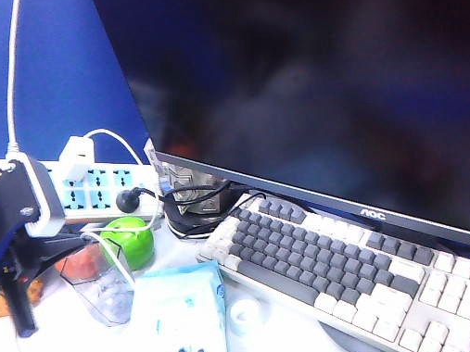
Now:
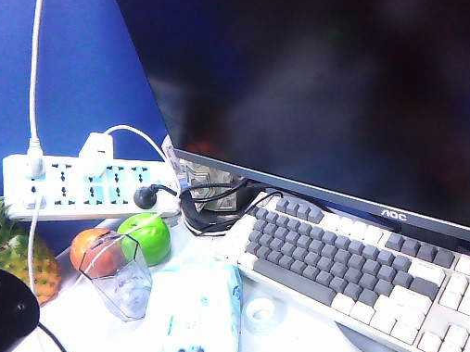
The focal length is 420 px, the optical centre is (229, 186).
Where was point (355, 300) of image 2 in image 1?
[337, 299]
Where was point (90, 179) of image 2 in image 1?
[71, 183]
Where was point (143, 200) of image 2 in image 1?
[125, 204]
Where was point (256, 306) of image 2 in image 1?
[240, 307]
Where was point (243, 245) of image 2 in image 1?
[227, 246]
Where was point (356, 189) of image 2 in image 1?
[337, 190]
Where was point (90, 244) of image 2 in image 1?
hidden
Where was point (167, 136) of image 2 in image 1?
[149, 139]
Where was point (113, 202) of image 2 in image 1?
[95, 206]
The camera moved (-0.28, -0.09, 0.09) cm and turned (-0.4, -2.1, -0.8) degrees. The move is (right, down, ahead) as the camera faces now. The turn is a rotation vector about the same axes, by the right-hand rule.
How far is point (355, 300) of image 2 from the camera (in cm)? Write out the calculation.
In image 1: (337, 299)
Lens distortion: small
Corrected for the turn = (337, 299) rotated by (0.4, 2.1, 0.8) degrees = (352, 299)
Shift in x = 352 - 355 = -3 px, too small to triangulate
Depth by eye ~ 49.0 cm
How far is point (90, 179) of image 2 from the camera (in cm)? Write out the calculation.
In image 1: (71, 183)
Lens distortion: small
Corrected for the turn = (71, 183) rotated by (0.4, 2.1, 0.8) degrees = (88, 178)
Shift in x = 88 - 90 = -2 px, too small to triangulate
Depth by eye ~ 67.0 cm
